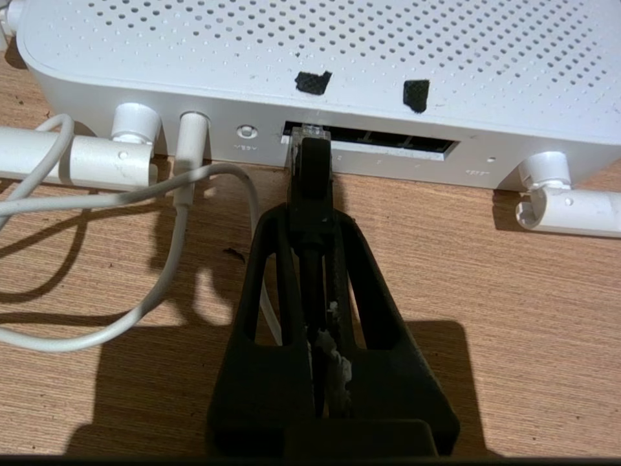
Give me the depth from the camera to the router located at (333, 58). Roughly 121mm
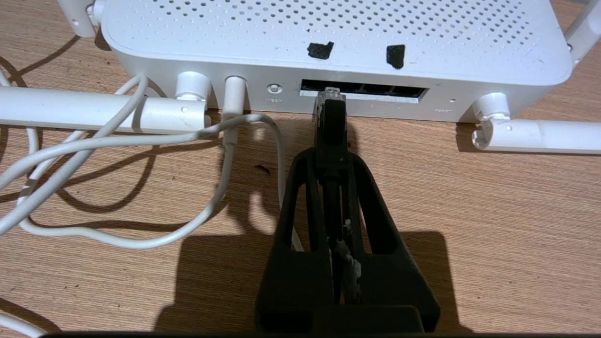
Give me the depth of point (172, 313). Roughly 107mm
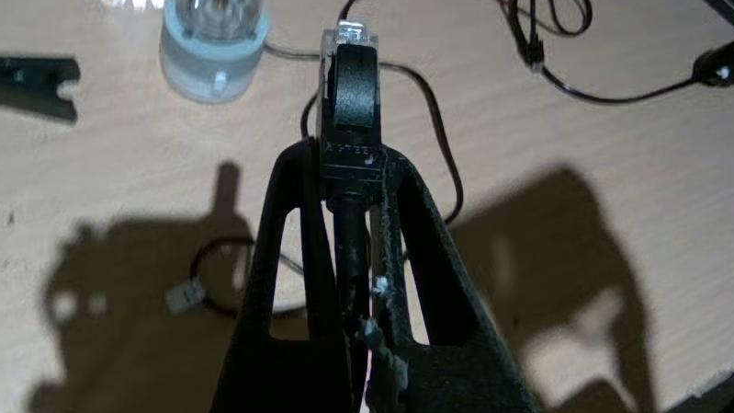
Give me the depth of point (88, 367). Roughly 271mm
